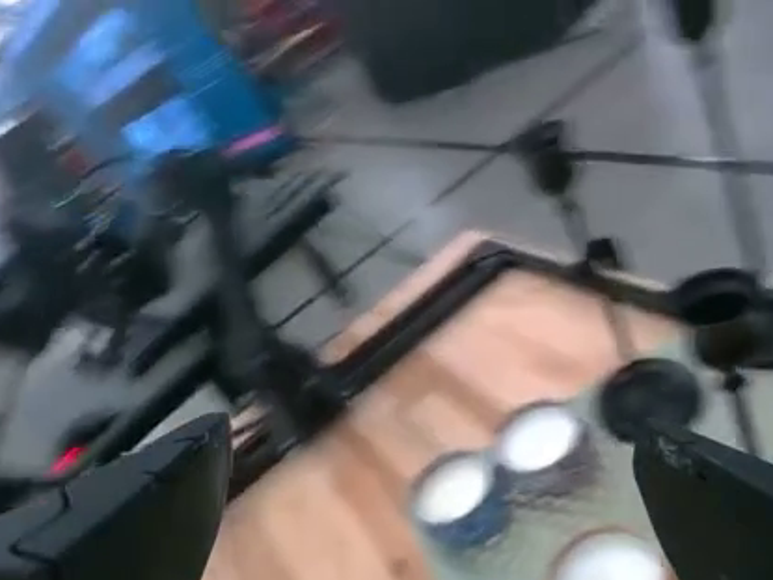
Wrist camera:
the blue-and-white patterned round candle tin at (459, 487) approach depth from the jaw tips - 24 cm
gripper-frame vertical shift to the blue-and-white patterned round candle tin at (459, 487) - down: 17 cm
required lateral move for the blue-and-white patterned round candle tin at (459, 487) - right
